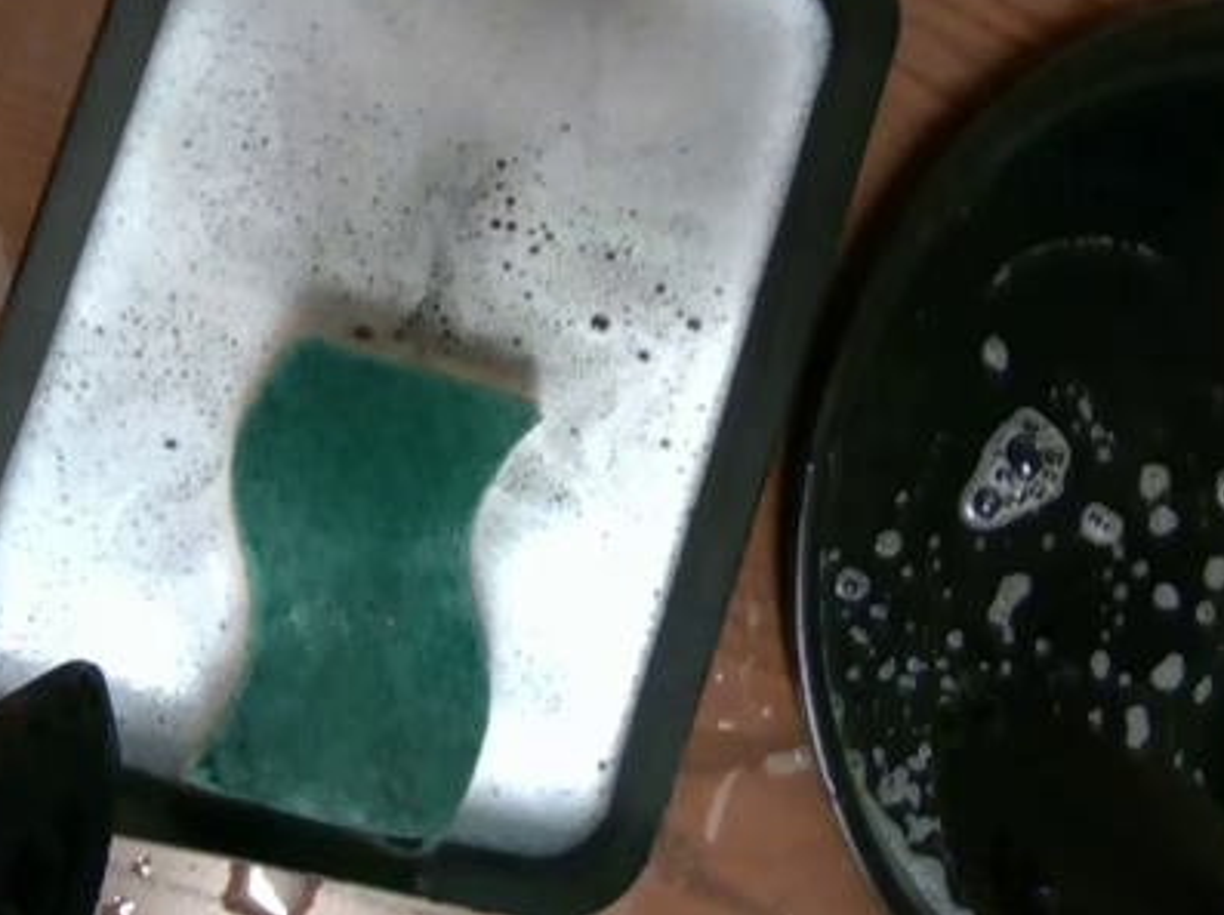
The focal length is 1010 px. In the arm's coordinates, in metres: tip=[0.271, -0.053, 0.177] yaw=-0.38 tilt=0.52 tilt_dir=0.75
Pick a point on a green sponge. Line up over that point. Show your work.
Green sponge: pixel (368, 580)
Spot straight below the gripper: (370, 508)
Error right in the image ≈ 0.000 m
Error up in the image ≈ -0.018 m
Image right, in the arm's axes = (cos(yaw), sin(yaw)) = (cos(-0.38), sin(-0.38)) = (0.929, -0.371)
Image up, in the arm's axes = (-sin(yaw), cos(yaw)) = (0.371, 0.929)
Move = error right × image right + error up × image up = 0.000 × (0.929, -0.371) + (-0.018) × (0.371, 0.929) = (-0.007, -0.017) m
Target = tip + move = (0.271, -0.053) + (-0.007, -0.017) = (0.264, -0.070) m
Distance to move = √((-0.007)² + (-0.017)²) = 0.018 m
Lined up to begin with (within 0.02 m)? 0.018 < 0.02, so yes
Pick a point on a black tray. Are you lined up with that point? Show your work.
Black tray: pixel (926, 398)
Spot straight below the gripper: (370, 508)
Error right in the image ≈ 0.172 m
Error up in the image ≈ 0.029 m
Image right, in the arm's axes = (cos(yaw), sin(yaw)) = (cos(-0.38), sin(-0.38)) = (0.929, -0.371)
Image up, in the arm's axes = (-sin(yaw), cos(yaw)) = (0.371, 0.929)
Move = error right × image right + error up × image up = 0.172 × (0.929, -0.371) + 0.029 × (0.371, 0.929) = (0.171, -0.037) m
Target = tip + move = (0.271, -0.053) + (0.171, -0.037) = (0.442, -0.090) m
Distance to move = √(0.171² + (-0.037)²) = 0.175 m
Lined up (within 0.02 m)? 0.175 ≥ 0.02, so no
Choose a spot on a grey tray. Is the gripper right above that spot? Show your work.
Grey tray: pixel (846, 106)
Spot straight below the gripper: (370, 508)
Error right in the image ≈ 0.139 m
Error up in the image ≈ 0.115 m
Image right, in the arm's axes = (cos(yaw), sin(yaw)) = (cos(-0.38), sin(-0.38)) = (0.929, -0.371)
Image up, in the arm's axes = (-sin(yaw), cos(yaw)) = (0.371, 0.929)
Move = error right × image right + error up × image up = 0.139 × (0.929, -0.371) + 0.115 × (0.371, 0.929) = (0.172, 0.055) m
Target = tip + move = (0.271, -0.053) + (0.172, 0.055) = (0.443, 0.002) m
Distance to move = √(0.172² + 0.055²) = 0.181 m
Lined up (within 0.02 m)? 0.181 ≥ 0.02, so no
